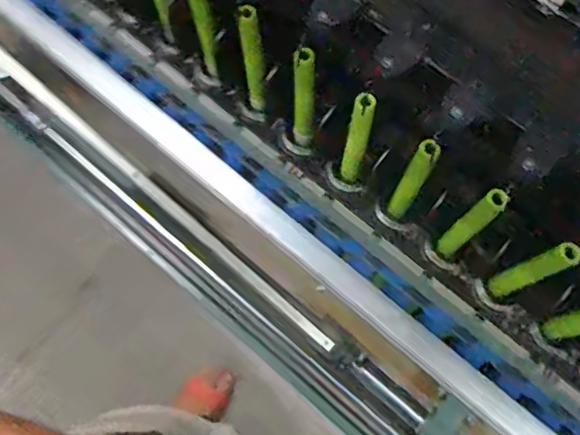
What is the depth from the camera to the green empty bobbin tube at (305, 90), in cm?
60.5
